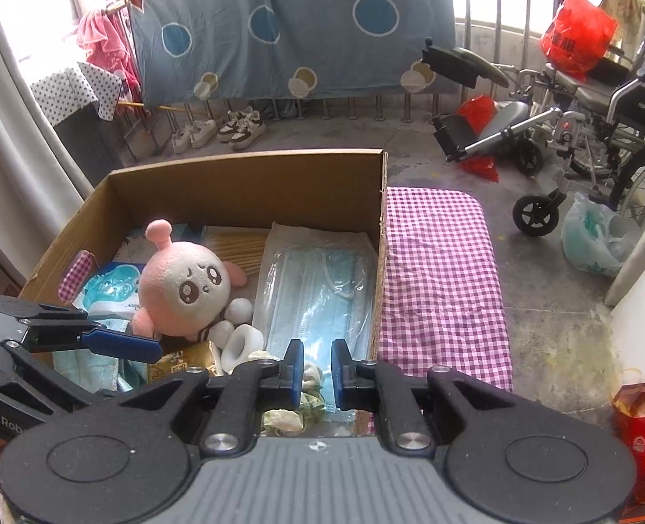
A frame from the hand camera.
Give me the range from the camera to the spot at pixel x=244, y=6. 1.170 meters
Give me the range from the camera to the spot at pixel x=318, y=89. 1.471 meters
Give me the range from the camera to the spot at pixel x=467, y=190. 1.130 meters
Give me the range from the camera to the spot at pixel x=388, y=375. 0.098 meters
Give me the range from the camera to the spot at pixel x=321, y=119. 1.623 meters
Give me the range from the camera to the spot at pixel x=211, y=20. 1.240 meters
